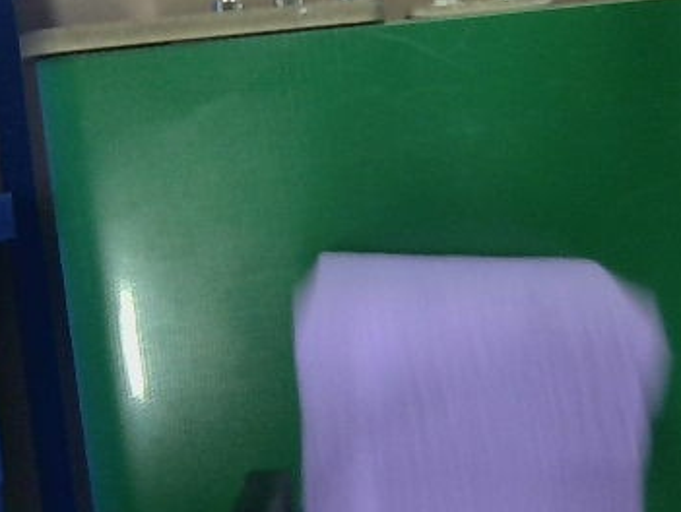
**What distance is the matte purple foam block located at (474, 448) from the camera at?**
Approx. 0.170 metres

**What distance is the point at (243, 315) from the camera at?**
Approx. 0.198 metres

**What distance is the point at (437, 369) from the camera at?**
Approx. 0.169 metres

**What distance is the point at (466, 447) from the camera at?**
Approx. 0.170 metres

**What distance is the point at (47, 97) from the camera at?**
Approx. 0.196 metres

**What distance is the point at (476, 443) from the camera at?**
Approx. 0.170 metres

